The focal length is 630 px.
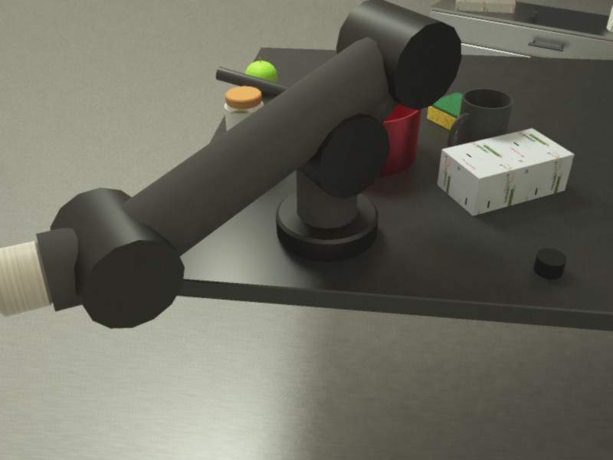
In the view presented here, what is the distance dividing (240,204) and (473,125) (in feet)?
1.468

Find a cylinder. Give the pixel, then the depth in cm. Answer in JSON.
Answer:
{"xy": [549, 264], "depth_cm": 76.7}

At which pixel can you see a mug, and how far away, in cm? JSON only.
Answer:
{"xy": [481, 118], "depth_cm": 94.4}

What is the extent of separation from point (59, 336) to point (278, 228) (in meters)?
1.020

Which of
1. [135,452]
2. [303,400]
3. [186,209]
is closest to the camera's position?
[186,209]

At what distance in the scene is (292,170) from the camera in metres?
0.710

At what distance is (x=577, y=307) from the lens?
73.7cm

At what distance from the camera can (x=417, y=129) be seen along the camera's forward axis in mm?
985

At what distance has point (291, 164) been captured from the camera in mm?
699

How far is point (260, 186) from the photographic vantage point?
26.96 inches

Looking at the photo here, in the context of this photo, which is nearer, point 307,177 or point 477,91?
point 307,177

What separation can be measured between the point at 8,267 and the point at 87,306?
0.269 ft

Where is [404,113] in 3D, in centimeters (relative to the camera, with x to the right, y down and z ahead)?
(16.5, -19.6, 105.2)

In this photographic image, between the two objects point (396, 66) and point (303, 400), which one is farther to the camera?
point (303, 400)

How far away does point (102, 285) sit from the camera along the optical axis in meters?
0.599

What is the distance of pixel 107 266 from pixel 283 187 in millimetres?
410

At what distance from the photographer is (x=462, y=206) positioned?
2.983 ft

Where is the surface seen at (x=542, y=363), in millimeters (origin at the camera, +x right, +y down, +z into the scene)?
(572, 324, 1521)

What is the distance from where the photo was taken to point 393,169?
98.0 cm

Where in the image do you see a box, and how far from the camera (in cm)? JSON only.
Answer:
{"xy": [503, 170], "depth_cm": 87.1}
